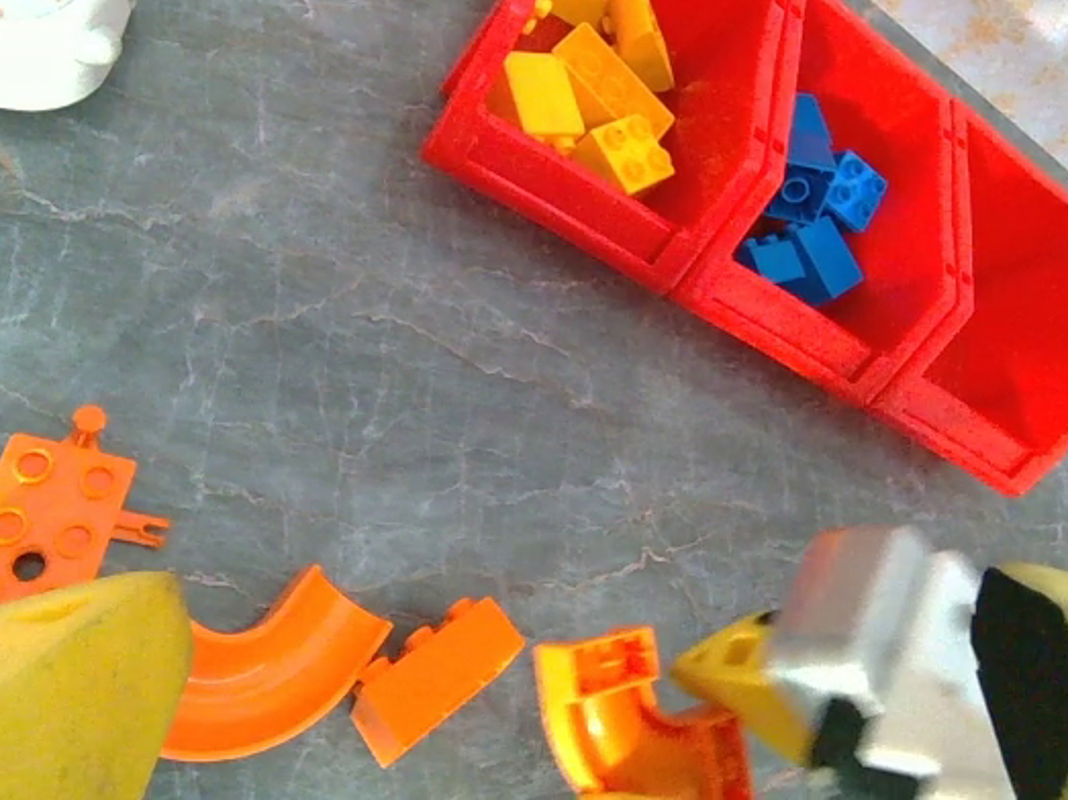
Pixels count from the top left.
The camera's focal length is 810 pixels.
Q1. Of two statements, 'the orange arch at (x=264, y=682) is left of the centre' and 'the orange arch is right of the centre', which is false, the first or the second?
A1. The second

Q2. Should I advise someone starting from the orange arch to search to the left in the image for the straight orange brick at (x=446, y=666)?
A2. No

